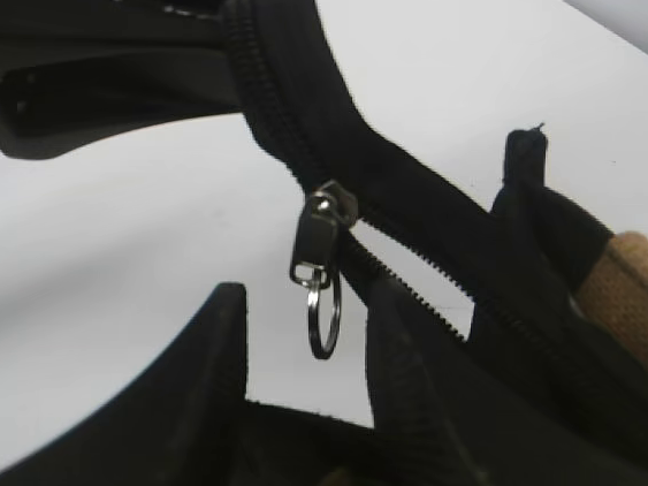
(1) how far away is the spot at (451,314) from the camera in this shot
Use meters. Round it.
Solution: The spot at (451,314) sits about 0.30 m away.
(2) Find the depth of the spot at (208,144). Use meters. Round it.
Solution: Estimated at 0.40 m.
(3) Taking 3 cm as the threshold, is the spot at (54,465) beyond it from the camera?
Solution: yes
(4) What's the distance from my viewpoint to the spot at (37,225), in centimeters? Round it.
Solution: About 39 cm.
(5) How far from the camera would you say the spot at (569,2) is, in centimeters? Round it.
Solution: 45 cm.
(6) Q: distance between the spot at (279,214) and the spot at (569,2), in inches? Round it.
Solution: They're about 12 in apart.
